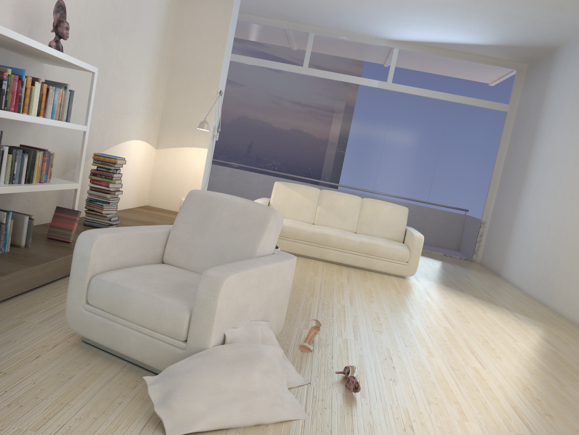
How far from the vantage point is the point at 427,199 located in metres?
9.16

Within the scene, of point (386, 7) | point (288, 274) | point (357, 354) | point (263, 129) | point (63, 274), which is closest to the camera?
point (288, 274)

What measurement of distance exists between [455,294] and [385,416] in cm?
369

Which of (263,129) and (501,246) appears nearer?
(501,246)

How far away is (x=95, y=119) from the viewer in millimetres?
5044

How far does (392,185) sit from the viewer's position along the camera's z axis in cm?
919

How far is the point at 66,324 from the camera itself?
9.20ft

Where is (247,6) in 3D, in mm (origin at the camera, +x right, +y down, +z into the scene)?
(-710, -3599, 8568)

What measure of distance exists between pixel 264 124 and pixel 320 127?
205cm

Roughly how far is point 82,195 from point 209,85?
2.46 m

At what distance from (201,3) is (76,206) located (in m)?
3.78

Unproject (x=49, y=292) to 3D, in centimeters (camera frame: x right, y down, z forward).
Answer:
(-156, 49, 325)

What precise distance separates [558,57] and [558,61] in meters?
0.06

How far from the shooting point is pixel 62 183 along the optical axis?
12.7 ft

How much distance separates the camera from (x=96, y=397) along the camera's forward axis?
2.11 meters

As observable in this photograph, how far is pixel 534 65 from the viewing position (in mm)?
8397

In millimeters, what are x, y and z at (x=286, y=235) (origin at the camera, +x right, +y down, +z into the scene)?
(-39, 228, 6230)

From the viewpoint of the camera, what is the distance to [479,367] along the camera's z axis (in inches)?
136

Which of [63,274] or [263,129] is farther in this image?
[263,129]

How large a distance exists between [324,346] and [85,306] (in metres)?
1.49

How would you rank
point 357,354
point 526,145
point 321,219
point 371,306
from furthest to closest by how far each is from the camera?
1. point 526,145
2. point 321,219
3. point 371,306
4. point 357,354

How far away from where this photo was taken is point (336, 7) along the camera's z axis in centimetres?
768
